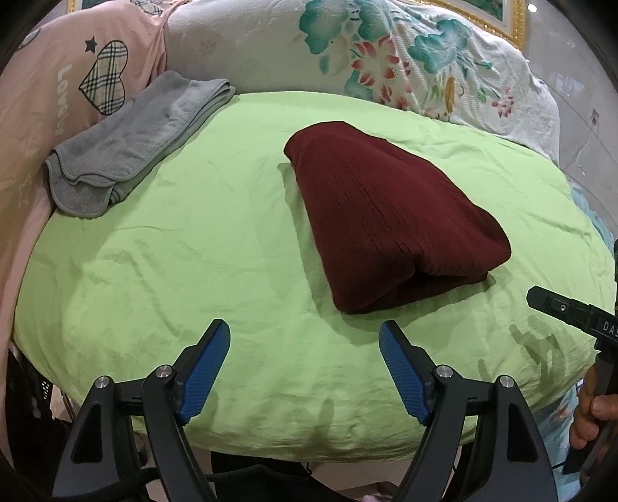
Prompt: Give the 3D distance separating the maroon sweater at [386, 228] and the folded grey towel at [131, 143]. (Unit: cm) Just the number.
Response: 45.6

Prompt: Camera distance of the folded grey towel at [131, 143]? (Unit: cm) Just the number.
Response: 32.3

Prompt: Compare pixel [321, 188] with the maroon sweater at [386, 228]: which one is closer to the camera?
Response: maroon sweater at [386, 228]

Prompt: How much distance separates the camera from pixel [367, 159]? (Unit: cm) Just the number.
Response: 22.0

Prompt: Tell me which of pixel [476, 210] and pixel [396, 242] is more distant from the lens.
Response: pixel [476, 210]

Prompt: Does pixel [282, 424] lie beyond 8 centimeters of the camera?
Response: Yep.

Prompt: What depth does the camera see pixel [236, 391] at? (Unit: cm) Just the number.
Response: 15.4

